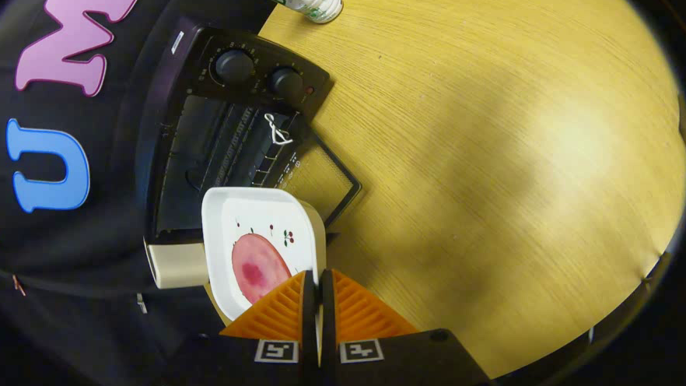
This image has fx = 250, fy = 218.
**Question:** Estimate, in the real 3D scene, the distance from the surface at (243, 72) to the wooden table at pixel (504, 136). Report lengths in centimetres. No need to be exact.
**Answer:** about 25 centimetres

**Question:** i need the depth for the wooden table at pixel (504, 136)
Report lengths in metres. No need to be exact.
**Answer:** about 0.19 metres

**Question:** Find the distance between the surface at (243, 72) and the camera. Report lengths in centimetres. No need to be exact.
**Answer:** about 20 centimetres

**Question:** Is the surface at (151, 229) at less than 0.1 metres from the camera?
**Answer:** no

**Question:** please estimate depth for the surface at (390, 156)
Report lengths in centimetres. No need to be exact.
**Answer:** about 27 centimetres

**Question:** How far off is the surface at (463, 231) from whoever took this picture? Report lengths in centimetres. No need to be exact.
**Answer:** about 22 centimetres

